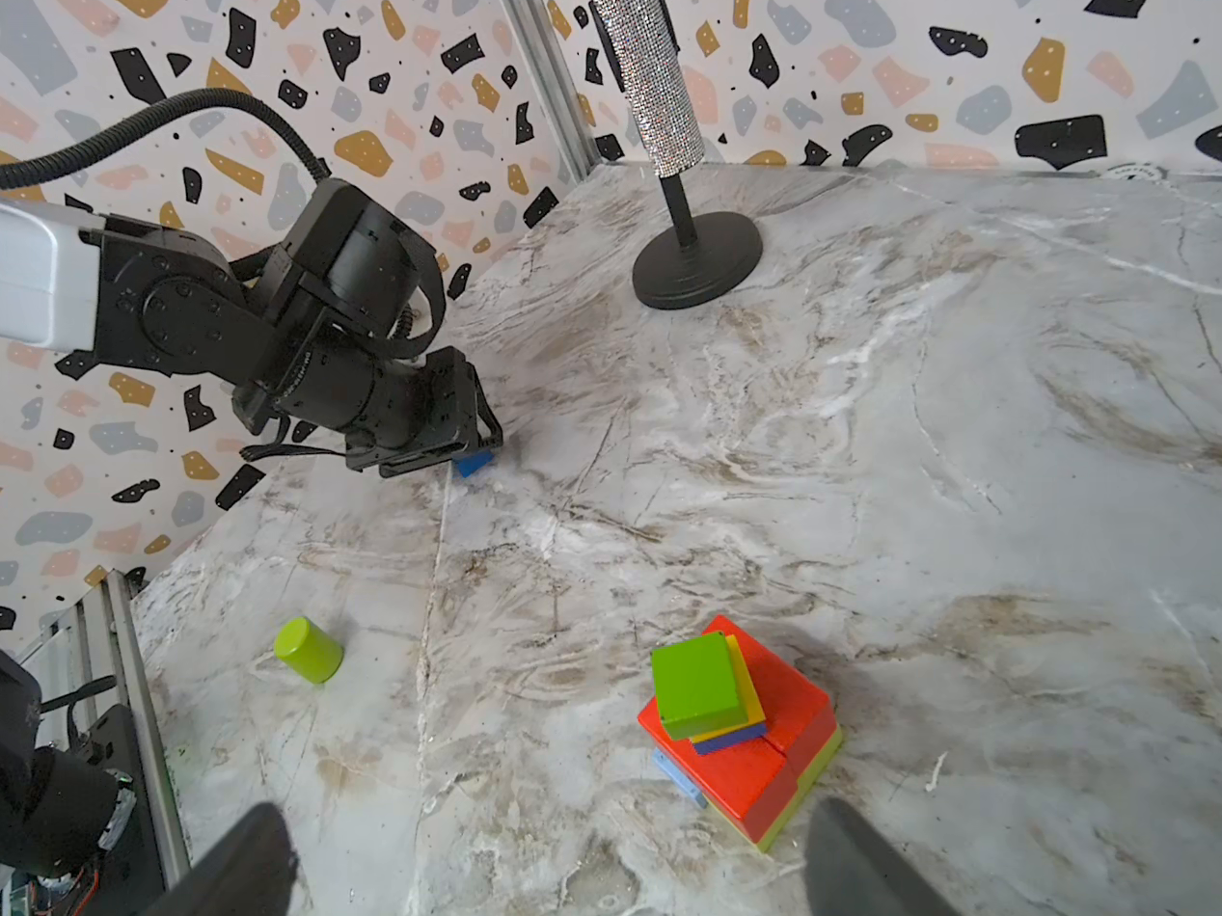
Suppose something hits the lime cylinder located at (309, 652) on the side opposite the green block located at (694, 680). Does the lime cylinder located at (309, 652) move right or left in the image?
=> right
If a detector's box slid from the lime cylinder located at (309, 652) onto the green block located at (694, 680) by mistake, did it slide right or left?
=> right
